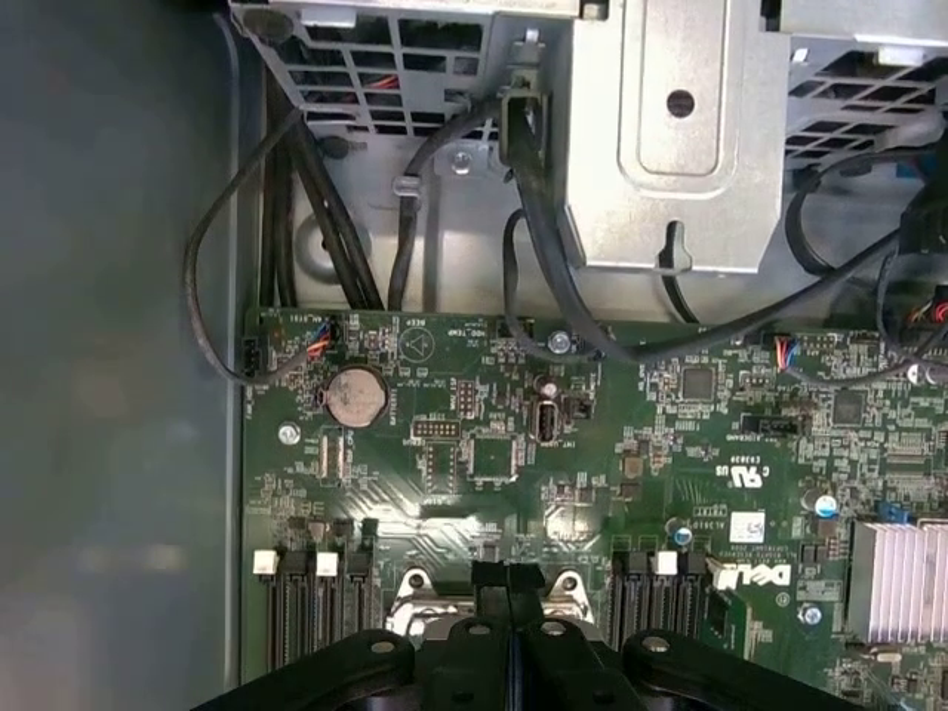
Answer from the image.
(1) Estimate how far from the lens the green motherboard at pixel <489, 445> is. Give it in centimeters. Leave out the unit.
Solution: 21.3
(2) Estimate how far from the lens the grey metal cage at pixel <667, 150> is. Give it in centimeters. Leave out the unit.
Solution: 12.7
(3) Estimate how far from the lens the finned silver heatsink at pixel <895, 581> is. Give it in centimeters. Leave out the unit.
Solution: 21.4
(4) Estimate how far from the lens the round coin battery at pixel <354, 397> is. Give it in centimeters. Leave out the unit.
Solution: 20.4
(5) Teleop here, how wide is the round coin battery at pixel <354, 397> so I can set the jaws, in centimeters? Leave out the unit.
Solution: 2.2
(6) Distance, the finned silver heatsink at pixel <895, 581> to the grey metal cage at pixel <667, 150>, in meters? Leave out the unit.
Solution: 0.191
